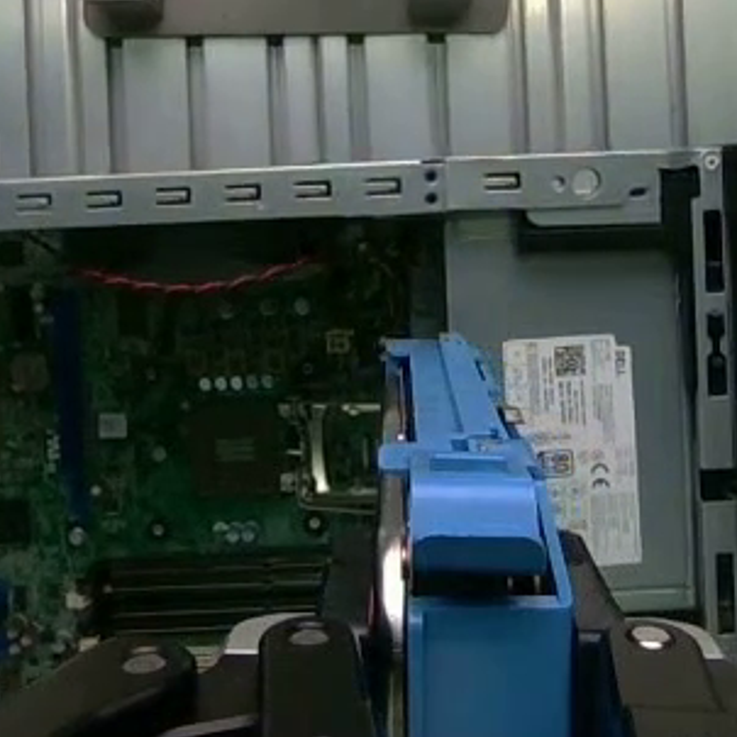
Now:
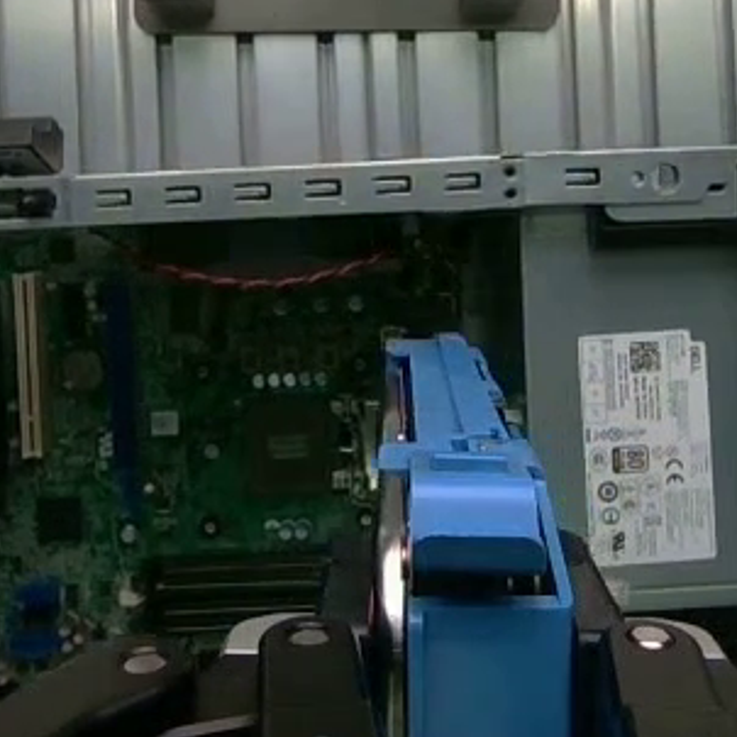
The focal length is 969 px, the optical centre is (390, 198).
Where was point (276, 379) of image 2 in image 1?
[223, 382]
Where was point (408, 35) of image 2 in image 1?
[357, 38]
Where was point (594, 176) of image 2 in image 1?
[514, 181]
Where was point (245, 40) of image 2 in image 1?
[194, 43]
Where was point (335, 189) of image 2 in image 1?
[255, 193]
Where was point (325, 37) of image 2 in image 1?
[275, 40]
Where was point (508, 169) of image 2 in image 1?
[429, 174]
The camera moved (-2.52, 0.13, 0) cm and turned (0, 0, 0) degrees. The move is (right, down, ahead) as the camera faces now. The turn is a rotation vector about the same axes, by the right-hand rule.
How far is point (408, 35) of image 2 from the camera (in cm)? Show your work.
In image 1: (357, 38)
Lens distortion: small
Corrected for the turn = (357, 38) rotated by (0, 0, 0) degrees = (357, 38)
Disparity in x = 357 - 408 = -51 px
Pixels from centre = 357 - 390 = -33 px
Depth = (focal length · move right - pixels from centre · move ahead) / disparity = (969 · (-2.52) - (-33) · 0) / (-51) = (-2441.88 - 0) / (-51) = -2441.88 / (-51) = 47.9 cm
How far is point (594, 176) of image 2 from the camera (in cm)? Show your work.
In image 1: (514, 181)
Lens distortion: small
Corrected for the turn = (514, 181) rotated by (0, 0, 0) degrees = (514, 181)
Disparity in x = 514 - 594 = -80 px
Pixels from centre = 514 - 390 = 124 px
Depth = (focal length · move right - pixels from centre · move ahead) / disparity = (969 · (-2.52) - 124 · 0) / (-80) = (-2441.88 - 0) / (-80) = -2441.88 / (-80) = 30.5 cm
